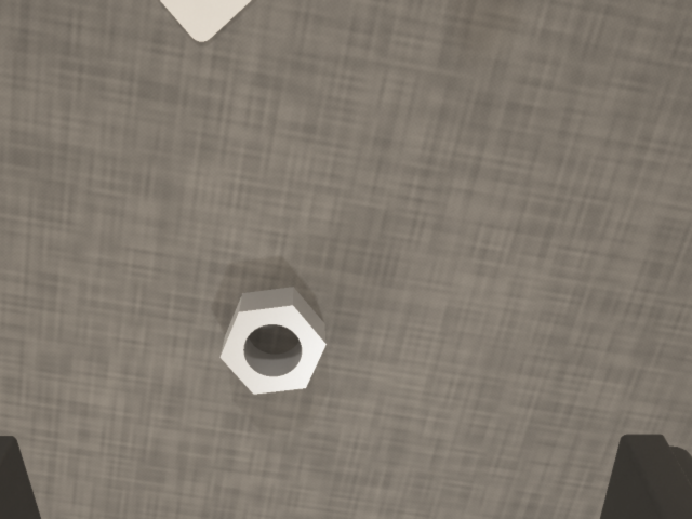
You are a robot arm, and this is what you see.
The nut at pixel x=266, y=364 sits 21.0 cm from the camera.
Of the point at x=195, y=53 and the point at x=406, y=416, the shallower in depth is the point at x=195, y=53.
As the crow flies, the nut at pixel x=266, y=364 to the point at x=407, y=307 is 4.4 cm.
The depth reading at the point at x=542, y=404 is 22.8 cm.
